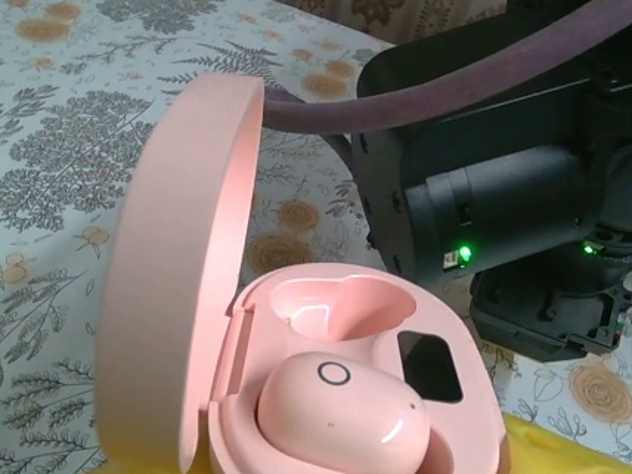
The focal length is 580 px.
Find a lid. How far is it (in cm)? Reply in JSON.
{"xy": [173, 269], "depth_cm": 5.5}
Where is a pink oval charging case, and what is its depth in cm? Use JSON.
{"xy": [189, 350], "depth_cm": 5.6}
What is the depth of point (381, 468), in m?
0.064
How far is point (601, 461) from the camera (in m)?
0.071
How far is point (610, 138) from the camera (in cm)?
14.9
